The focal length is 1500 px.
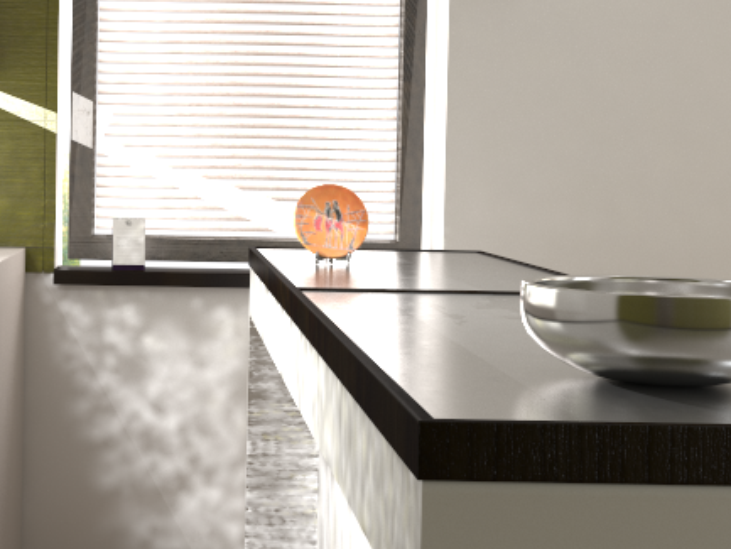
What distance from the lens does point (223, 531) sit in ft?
16.2

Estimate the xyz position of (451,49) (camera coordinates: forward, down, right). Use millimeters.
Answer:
(4818, -716, 271)

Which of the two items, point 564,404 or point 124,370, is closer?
point 564,404

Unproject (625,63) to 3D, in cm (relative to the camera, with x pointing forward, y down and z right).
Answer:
(489, -67, 82)

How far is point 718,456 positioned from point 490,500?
0.21 m

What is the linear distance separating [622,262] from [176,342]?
1457mm

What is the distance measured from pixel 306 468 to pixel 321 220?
976mm

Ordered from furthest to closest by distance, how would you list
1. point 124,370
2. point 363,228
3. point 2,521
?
point 124,370 → point 2,521 → point 363,228

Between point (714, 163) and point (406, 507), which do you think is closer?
point (406, 507)

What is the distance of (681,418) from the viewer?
145 cm

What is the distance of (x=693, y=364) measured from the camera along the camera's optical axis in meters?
1.58

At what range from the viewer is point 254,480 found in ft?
14.1

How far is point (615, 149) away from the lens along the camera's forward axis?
491cm

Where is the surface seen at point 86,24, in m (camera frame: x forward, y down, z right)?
(4.92, -0.84, -0.93)

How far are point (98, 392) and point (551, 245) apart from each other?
154cm

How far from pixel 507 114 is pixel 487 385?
10.9 ft

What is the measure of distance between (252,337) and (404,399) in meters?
2.81

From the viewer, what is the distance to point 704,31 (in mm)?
4919

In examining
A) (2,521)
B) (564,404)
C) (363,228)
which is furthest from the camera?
(2,521)

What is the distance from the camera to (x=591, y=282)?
184cm

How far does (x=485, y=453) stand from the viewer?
1.36 meters

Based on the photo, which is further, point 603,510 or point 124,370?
point 124,370

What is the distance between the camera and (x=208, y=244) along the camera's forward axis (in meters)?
5.03
